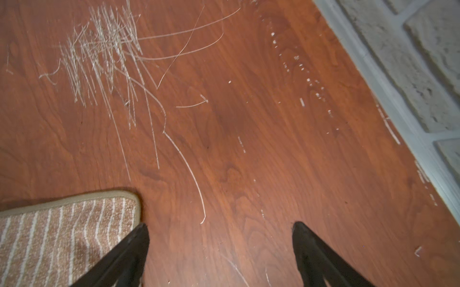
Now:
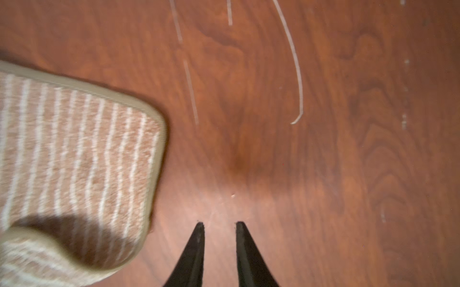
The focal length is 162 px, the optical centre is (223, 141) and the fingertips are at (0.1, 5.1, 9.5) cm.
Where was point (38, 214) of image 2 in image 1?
out of view
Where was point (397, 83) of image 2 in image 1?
[253, 192]
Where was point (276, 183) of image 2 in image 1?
[197, 267]
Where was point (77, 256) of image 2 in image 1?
out of view
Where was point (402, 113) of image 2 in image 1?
[260, 209]
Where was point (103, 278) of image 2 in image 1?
out of view
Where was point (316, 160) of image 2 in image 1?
[219, 246]
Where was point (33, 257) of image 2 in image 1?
out of view
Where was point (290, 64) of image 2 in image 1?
[194, 187]
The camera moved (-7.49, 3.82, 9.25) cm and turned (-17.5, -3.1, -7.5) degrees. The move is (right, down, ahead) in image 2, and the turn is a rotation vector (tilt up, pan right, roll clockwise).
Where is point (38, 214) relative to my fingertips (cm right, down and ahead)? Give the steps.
In image 1: out of view, so can't triangulate
Depth: about 14.5 cm
Right of the camera: about -16.6 cm
Down from the camera: about 6.2 cm
From the fingertips = (right, down, depth) - fingertips = (-16.6, 6.2, 14.5) - (0.1, 5.1, 9.5) = (-16.7, 1.1, 5.0) cm
Between the fingers? no
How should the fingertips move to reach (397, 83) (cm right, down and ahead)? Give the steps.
In image 1: (253, 192)
Lens distortion: small
Without the rotation = (253, 192) rotated by (17.5, 3.1, 7.5) degrees = (257, 145)
Disparity in x = 257 - 397 = -140 px
Pixels from centre = 257 - 223 = 34 px
Depth = (focal length * move right - pixels from centre * move ahead) / disparity = (162 * (-7.49) - 34 * 9.25) / (-140) = (-1213.38 - 314.5) / (-140) = -1527.88 / (-140) = 10.9 cm
Right of the camera: about 11.8 cm
Down from the camera: about -3.6 cm
From the fingertips = (right, down, depth) - fingertips = (11.8, -3.6, 10.9) - (0.1, 5.1, 9.5) = (11.7, -8.7, 1.4) cm
Between the fingers? no
